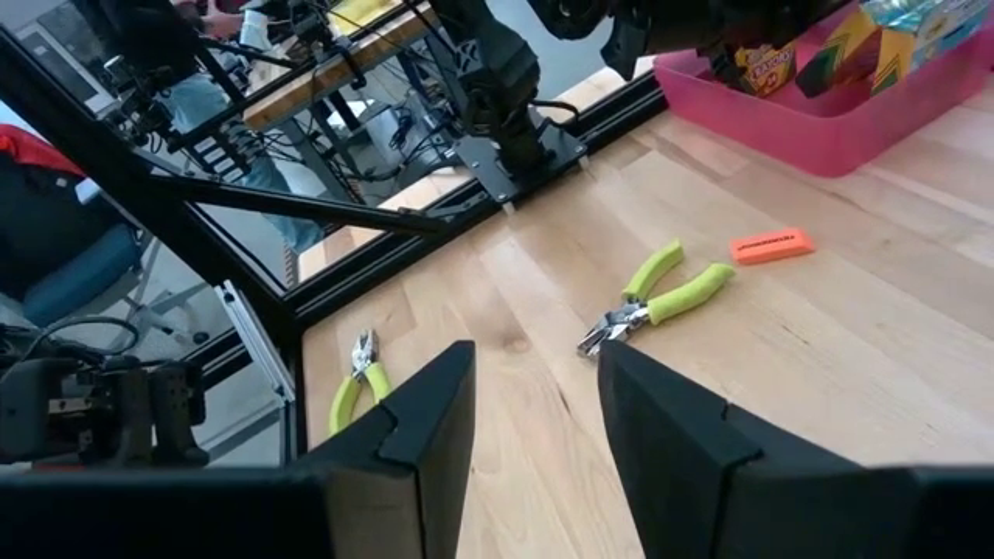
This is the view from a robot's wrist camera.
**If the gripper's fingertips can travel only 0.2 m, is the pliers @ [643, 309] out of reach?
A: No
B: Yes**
B

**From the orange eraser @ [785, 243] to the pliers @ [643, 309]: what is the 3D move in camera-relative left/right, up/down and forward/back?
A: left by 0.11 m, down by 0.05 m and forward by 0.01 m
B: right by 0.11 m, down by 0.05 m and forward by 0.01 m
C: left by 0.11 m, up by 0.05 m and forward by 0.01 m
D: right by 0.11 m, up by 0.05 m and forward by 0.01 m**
A

